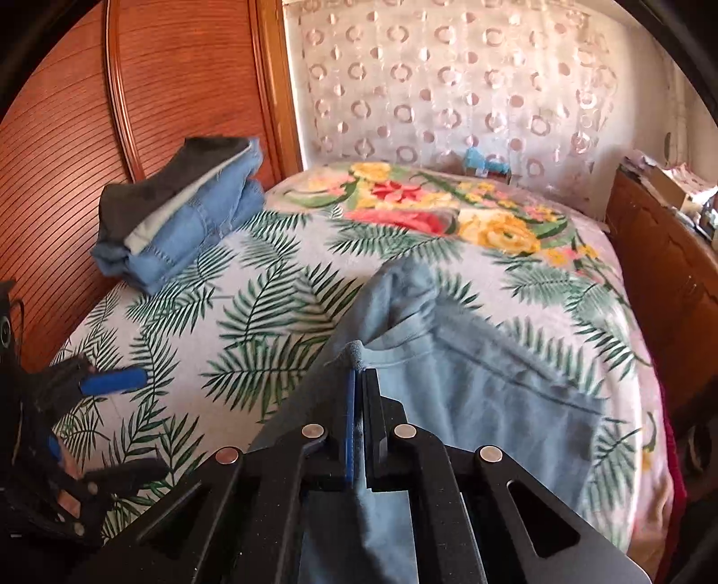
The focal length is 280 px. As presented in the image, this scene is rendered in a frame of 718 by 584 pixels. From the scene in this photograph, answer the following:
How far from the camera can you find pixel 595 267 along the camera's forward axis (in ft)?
2.273

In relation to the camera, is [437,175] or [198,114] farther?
[437,175]

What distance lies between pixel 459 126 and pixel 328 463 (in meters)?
2.185

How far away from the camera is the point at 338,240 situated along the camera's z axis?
33.9 cm

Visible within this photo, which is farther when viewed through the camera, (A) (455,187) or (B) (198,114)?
(A) (455,187)

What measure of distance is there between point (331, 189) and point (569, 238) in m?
0.946

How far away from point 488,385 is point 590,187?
222.9 centimetres

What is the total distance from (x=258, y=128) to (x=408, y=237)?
1.131 metres

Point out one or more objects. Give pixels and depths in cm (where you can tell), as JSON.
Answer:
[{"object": "floral blanket", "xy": [426, 211], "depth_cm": 93.2}, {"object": "wooden headboard", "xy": [112, 112]}]

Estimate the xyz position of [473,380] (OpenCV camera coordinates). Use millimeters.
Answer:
(70, 38, 166)

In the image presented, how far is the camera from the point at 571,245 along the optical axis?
30.46 inches

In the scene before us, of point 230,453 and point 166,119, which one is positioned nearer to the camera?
point 230,453

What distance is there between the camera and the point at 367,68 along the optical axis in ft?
5.010

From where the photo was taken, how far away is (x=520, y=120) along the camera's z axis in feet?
4.619

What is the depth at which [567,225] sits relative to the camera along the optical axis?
0.855 m

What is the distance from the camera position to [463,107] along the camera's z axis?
1517 mm

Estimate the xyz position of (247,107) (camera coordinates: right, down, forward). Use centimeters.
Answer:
(-45.1, -87.4, 92.3)

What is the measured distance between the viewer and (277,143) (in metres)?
1.188
